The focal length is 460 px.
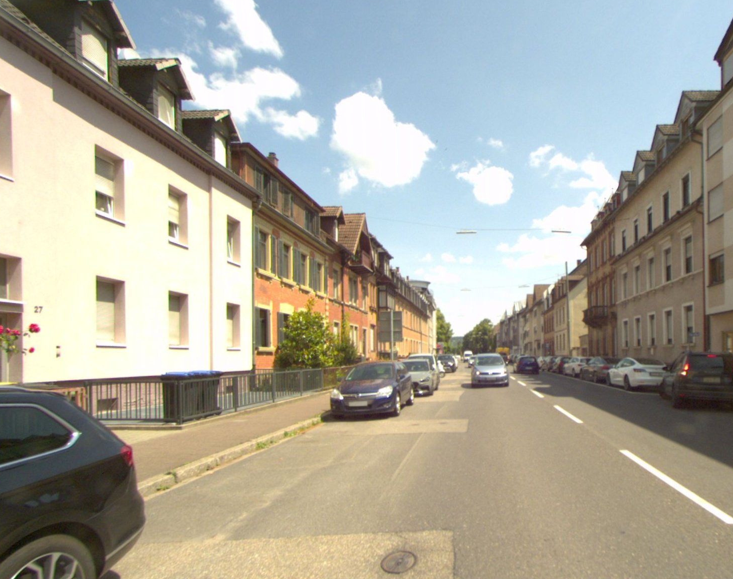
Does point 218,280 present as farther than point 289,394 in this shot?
Yes

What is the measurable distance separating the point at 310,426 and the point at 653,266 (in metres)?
22.7

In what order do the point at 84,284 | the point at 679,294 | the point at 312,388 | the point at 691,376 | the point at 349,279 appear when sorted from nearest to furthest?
the point at 691,376 < the point at 84,284 < the point at 312,388 < the point at 679,294 < the point at 349,279

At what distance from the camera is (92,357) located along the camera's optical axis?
1239 centimetres

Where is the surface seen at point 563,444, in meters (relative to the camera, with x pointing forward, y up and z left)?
(7.32, -2.73, -3.51)

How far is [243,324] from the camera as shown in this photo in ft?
61.4

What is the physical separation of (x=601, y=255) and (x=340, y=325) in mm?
22002

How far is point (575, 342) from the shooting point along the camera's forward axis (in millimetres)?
48112

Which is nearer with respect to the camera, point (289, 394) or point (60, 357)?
point (60, 357)

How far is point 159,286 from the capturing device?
48.5 feet

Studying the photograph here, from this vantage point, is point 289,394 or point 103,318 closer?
point 103,318

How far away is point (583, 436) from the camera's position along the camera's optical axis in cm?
789

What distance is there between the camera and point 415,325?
5867 cm

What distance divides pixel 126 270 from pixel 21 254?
109 inches

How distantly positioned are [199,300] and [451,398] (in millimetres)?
9038

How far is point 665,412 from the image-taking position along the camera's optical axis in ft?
35.4

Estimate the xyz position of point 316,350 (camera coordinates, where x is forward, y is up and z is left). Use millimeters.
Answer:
(18779, -2450, 1740)

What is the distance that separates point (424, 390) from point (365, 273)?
57.1 ft

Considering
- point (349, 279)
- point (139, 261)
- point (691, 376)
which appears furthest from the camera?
point (349, 279)

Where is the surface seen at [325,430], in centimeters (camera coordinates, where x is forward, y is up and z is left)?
(1094, -333, 88)

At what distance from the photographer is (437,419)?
450 inches

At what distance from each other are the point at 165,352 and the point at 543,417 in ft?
35.5

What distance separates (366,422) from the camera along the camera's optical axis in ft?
38.0
